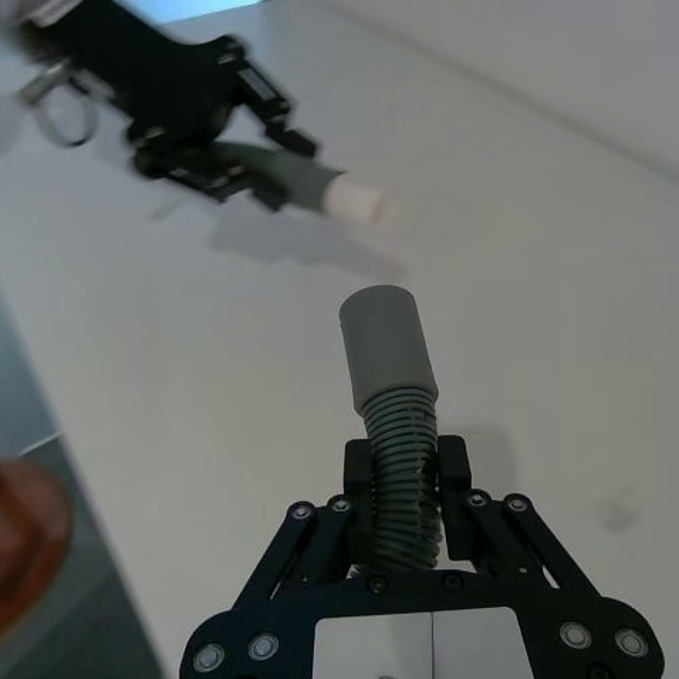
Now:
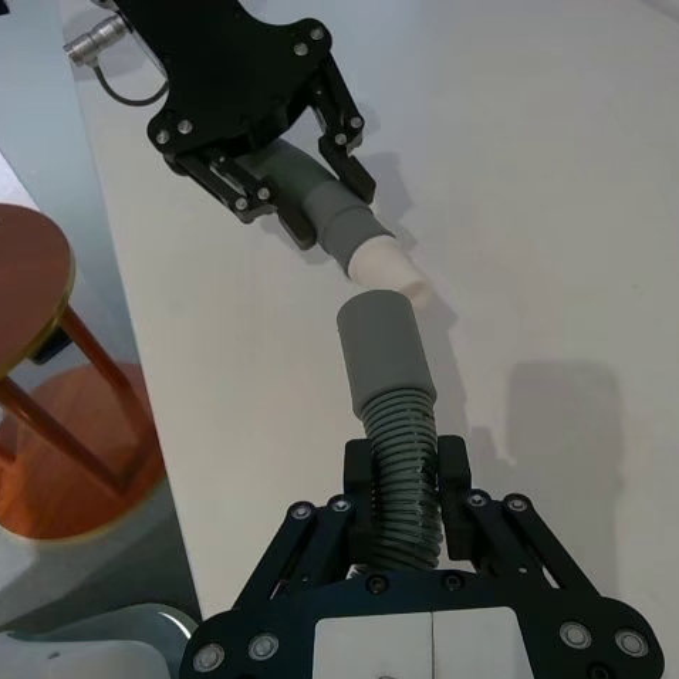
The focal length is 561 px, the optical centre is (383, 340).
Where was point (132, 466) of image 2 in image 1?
[16, 572]
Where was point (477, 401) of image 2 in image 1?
hidden
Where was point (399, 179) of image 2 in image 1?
[279, 224]
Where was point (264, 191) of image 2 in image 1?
moved
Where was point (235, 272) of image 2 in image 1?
[136, 315]
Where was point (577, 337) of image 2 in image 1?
[445, 333]
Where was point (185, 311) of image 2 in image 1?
[91, 355]
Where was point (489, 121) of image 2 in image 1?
[351, 171]
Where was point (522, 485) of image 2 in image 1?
hidden
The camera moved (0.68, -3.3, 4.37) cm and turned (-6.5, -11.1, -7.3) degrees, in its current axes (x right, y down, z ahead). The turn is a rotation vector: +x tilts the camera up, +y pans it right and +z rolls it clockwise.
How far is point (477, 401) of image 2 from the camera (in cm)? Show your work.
Match in image 1: hidden, so can't triangulate
Depth ≈ 27.8 cm
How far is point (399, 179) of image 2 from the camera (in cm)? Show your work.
Match in image 1: (279, 224)
Lens distortion: small
Without the rotation = (279, 224) rotated by (6.5, 11.1, 7.3) degrees = (407, 152)
Parallax in y = 152 − 179 = -27 px
Pixels from centre = 152 − 340 = -188 px
Depth = (focal length × move down − pixels from centre × move ahead) ÷ parallax = (561 × (-3.3) − (-188) × 4.37) ÷ (-27) = (-1851.3 − (-821.56)) ÷ (-27) = -1029.74 ÷ (-27) = 38.1 cm
